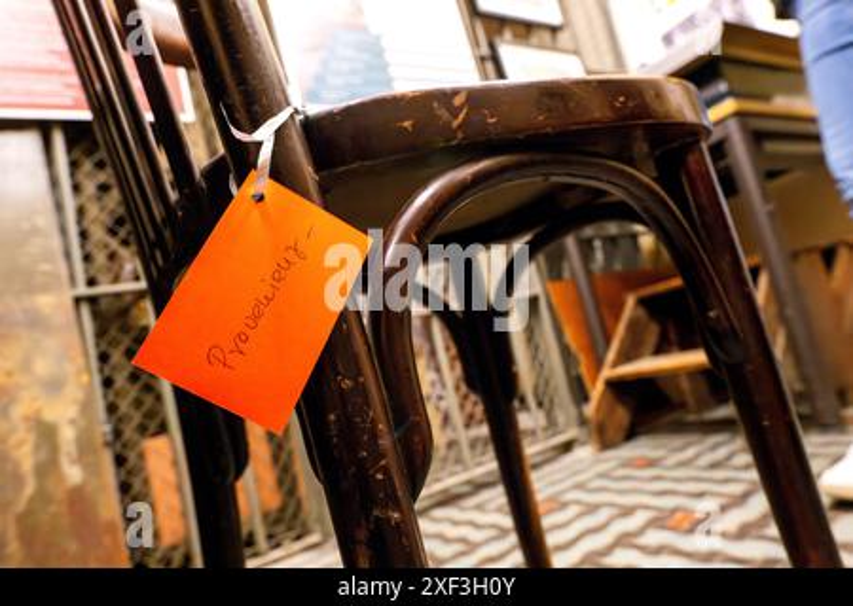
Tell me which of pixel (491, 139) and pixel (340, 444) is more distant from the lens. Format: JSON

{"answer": "pixel (491, 139)"}

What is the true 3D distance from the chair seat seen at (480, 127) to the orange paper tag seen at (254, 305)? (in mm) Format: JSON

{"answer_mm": 218}

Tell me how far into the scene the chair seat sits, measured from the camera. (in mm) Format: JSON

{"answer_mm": 580}

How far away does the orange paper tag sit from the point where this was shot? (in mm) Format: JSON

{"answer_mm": 520}

